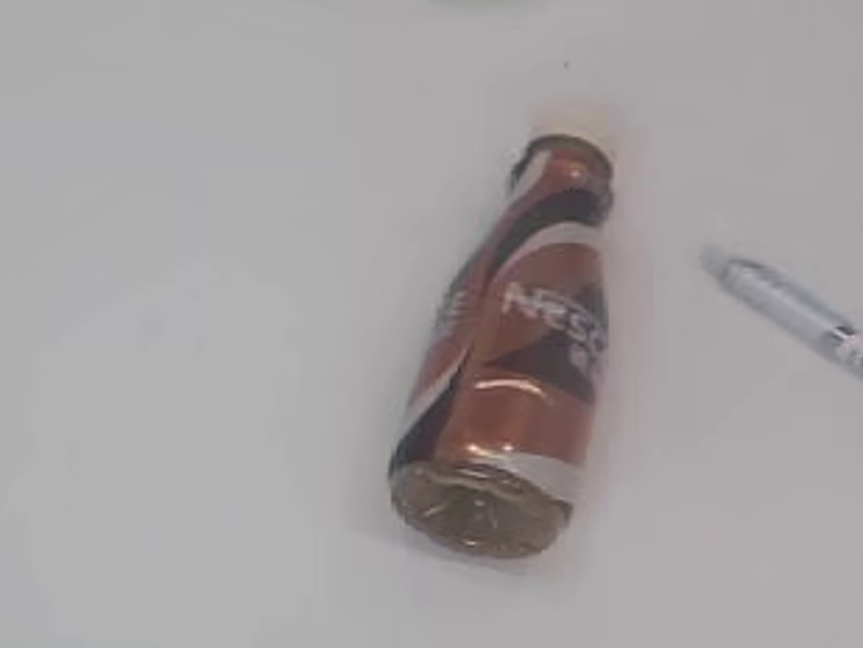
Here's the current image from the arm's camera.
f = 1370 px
Input: How much jaw opening does the coffee bottle require? Roughly is fine.
Output: 55 millimeters
Input: Compute the depth of the coffee bottle in camera coordinates. Roughly is fine.
Output: 416 millimeters
